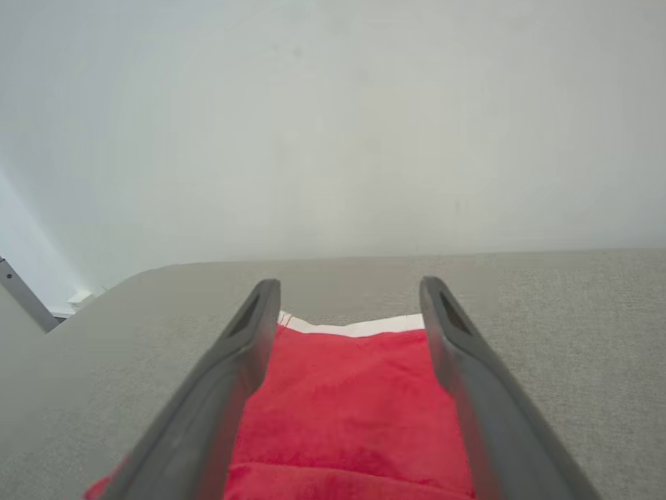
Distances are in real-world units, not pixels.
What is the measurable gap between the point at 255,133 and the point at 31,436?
0.481 m

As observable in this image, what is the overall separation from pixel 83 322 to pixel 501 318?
58.4cm

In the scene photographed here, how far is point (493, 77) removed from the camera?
0.415 metres

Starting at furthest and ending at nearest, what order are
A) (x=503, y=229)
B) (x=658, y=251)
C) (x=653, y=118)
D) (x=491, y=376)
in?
(x=503, y=229) → (x=653, y=118) → (x=658, y=251) → (x=491, y=376)

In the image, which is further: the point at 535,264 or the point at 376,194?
the point at 376,194

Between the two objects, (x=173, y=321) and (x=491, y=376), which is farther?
(x=173, y=321)

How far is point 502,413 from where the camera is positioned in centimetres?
6.2

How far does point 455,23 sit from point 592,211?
0.288 meters

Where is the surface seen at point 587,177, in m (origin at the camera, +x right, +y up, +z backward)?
(0.316, 0.092, -0.414)

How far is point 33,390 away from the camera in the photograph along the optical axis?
1.335 ft

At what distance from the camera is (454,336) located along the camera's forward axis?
83mm

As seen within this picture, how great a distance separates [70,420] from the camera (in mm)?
330

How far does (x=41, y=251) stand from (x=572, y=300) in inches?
50.07

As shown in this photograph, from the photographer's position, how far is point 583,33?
360 millimetres

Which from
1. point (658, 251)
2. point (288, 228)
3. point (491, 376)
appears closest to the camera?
point (491, 376)

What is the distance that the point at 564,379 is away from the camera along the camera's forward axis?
0.198 metres

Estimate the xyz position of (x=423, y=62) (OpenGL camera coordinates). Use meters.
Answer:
(0.113, 0.233, -0.442)

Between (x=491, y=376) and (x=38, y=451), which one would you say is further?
(x=38, y=451)

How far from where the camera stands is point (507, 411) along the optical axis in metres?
0.062

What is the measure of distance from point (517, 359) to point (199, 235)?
687 mm

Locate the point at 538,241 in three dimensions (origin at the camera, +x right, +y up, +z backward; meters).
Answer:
(0.291, 0.013, -0.472)

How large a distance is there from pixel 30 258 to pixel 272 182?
0.833 m

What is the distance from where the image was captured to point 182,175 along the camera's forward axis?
0.707 meters
